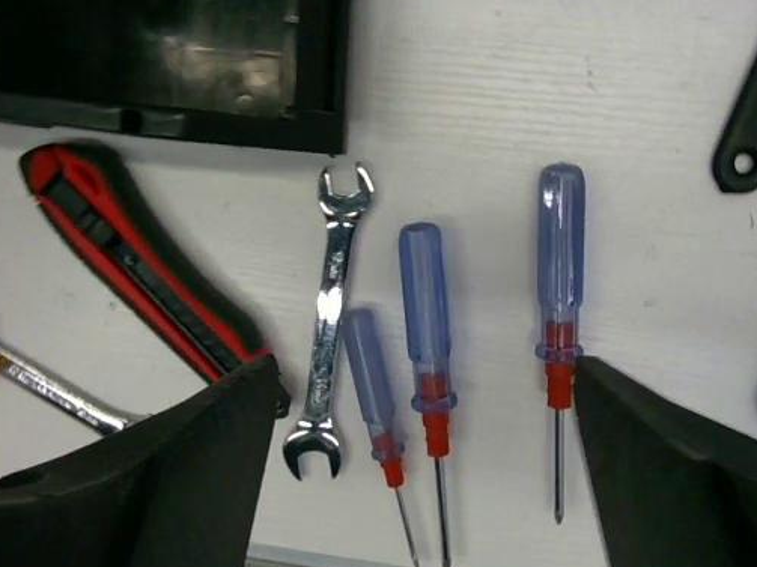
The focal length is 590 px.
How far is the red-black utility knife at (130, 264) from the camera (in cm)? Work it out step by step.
Real span ≈ 3.4 cm
Edge pixels: (106, 285), (167, 235)
Apparent span = sqrt((167 - 106)^2 + (285 - 235)^2) = 79 px
Depth = focal length * real span / apparent span = 590 * 3.4 / 79 = 25.4 cm
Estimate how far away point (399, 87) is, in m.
0.247
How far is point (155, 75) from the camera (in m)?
0.253
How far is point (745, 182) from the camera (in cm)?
23.8
